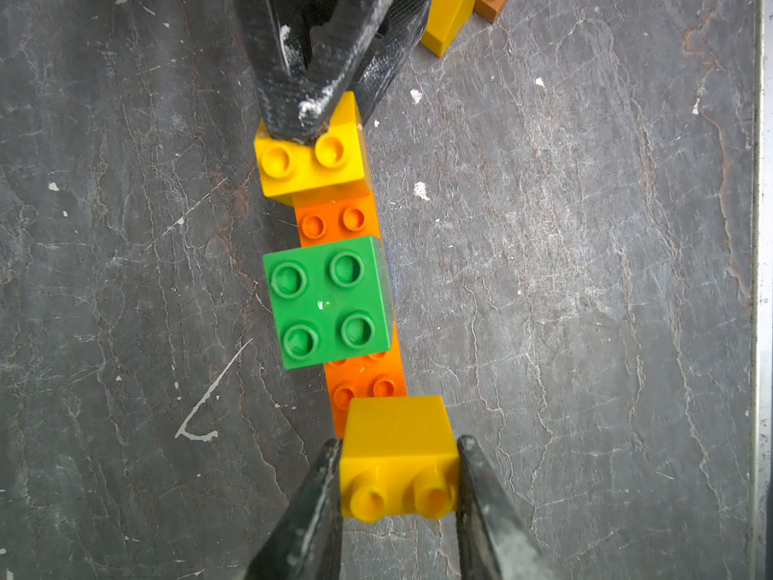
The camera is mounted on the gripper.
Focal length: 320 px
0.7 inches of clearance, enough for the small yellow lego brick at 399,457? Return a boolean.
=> False
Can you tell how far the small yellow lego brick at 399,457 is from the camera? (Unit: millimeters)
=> 80 millimeters
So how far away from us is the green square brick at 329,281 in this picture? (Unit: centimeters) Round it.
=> 10 centimeters
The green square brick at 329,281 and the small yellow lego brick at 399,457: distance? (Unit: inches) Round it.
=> 2 inches
